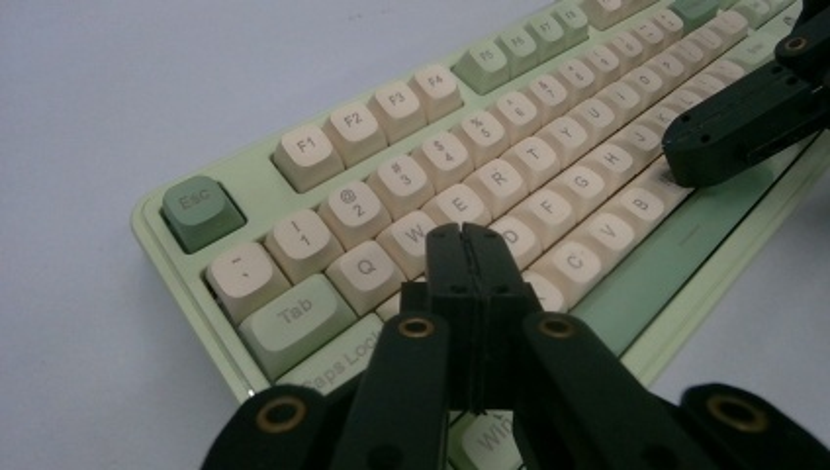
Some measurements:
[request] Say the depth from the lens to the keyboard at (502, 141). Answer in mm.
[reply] 156 mm
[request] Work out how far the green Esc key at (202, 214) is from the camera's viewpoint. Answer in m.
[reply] 0.123 m
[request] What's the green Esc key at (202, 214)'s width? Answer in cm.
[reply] 1.7 cm
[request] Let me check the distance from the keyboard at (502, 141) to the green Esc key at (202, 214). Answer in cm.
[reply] 10.3 cm
